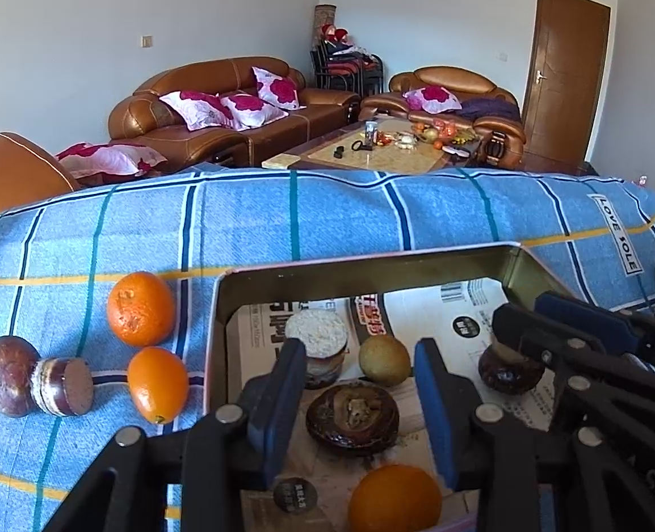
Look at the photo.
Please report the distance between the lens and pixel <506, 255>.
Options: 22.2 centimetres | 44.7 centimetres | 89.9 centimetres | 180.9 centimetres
22.2 centimetres
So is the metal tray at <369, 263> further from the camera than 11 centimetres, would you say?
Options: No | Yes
Yes
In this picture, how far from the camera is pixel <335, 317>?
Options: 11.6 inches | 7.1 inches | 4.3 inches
7.1 inches
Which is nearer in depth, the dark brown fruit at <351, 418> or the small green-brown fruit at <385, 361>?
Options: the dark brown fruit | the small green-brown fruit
the dark brown fruit
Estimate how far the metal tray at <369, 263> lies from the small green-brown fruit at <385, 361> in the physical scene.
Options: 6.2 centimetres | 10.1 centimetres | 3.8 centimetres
6.2 centimetres
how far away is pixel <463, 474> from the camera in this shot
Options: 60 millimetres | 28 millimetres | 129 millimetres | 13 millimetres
60 millimetres
